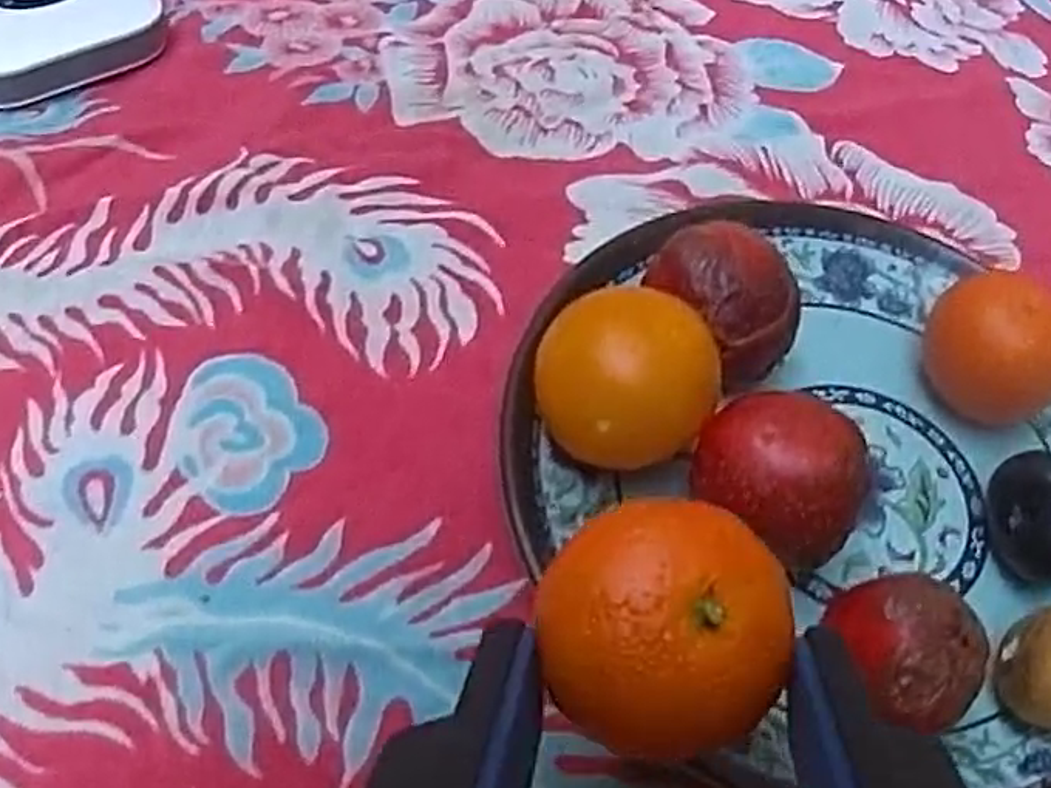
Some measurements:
How wide does the orange measure in centimeters? -> 3.2
How far off is the orange from whoever took this picture in centimeters? -> 10.8
